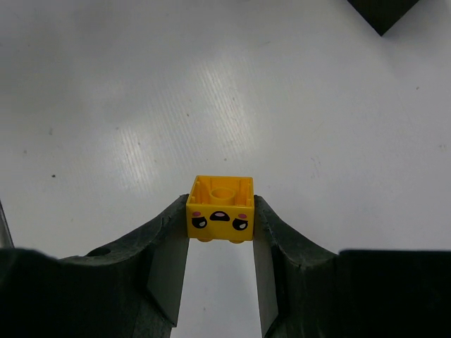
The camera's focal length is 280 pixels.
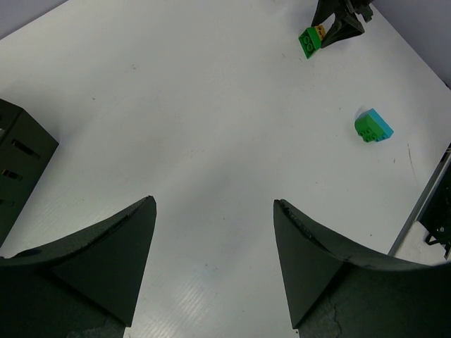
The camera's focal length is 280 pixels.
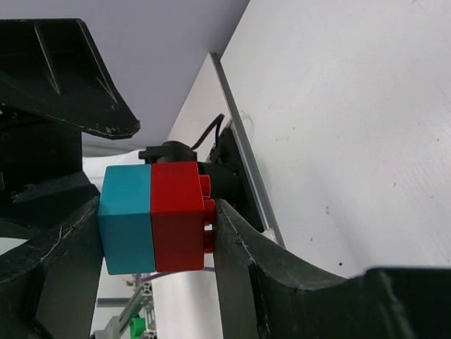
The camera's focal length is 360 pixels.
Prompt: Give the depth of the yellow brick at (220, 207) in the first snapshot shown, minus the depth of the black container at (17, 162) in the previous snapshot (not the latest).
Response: -0.173 meters

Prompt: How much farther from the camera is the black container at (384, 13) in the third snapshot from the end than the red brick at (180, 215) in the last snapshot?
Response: 0.209 meters

